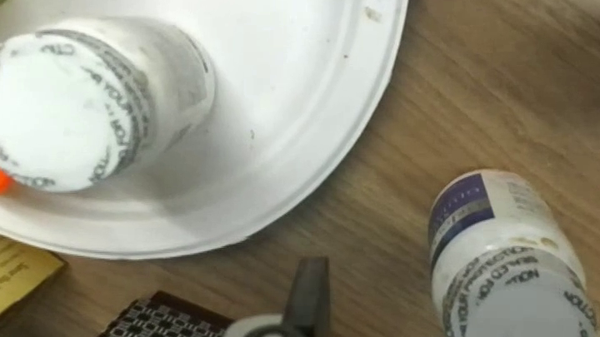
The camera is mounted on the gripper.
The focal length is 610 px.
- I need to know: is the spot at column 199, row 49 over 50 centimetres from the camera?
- no
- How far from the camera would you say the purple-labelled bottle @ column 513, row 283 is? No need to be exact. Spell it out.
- fifteen centimetres
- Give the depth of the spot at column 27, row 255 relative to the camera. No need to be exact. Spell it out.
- twenty-six centimetres
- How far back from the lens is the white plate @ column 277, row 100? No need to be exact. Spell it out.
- twenty-three centimetres
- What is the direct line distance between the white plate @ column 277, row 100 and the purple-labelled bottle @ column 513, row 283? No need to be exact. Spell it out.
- twelve centimetres
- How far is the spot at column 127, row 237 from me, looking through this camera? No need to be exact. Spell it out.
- twenty-four centimetres
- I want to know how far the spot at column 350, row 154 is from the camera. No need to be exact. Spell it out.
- twenty-four centimetres
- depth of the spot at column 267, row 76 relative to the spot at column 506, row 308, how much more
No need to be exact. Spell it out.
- eight centimetres
